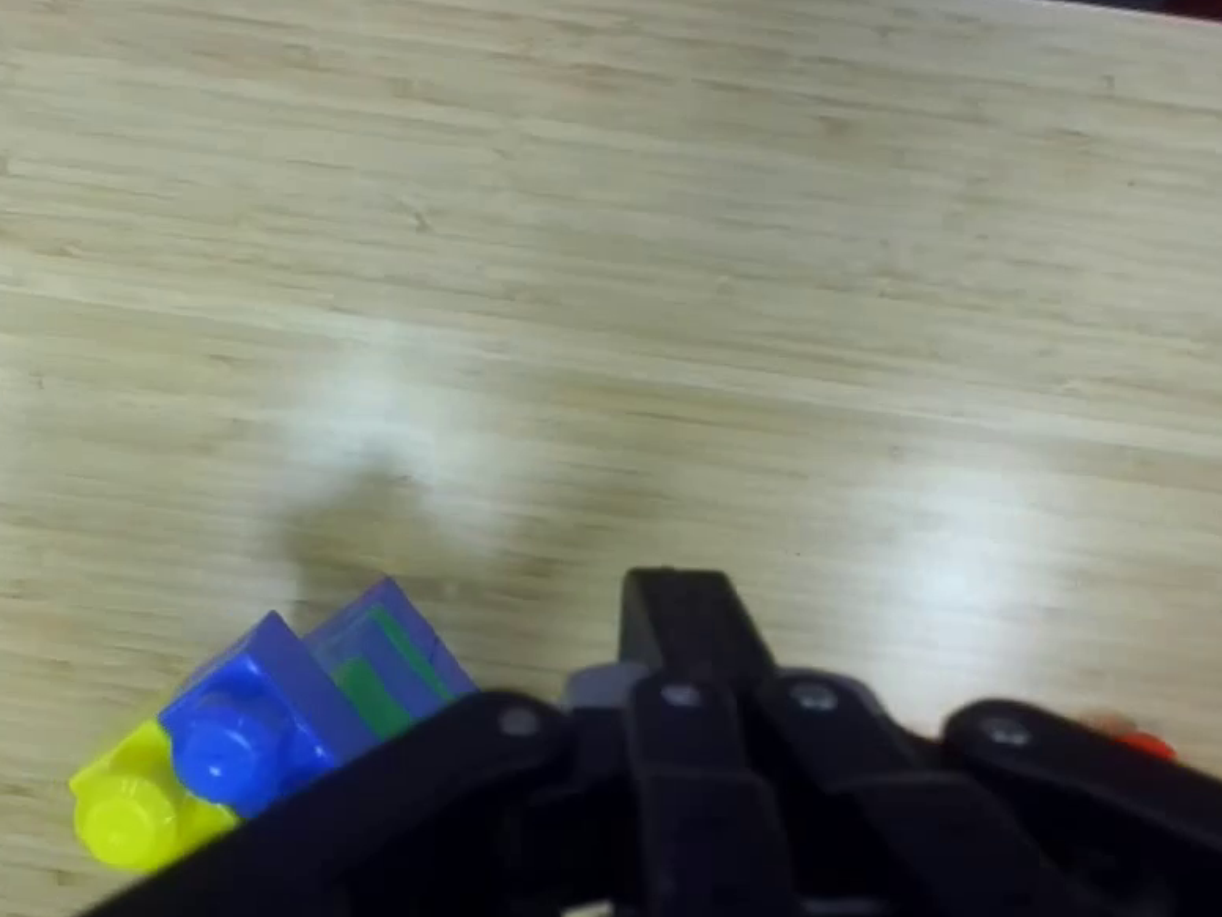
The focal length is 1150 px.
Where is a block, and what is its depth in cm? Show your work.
Pixel: (145, 820)
Edges: (88, 848), (179, 781)
Span in the image = sqrt((179 - 88)^2 + (848 - 781)^2) = 113 px
Real span: about 2.8 cm
Depth = focal length * real span / span in the image = 1150 * 2.8 / 113 = 28.5 cm
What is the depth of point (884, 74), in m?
0.423
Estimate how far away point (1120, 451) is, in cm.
45.1
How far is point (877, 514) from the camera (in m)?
0.457
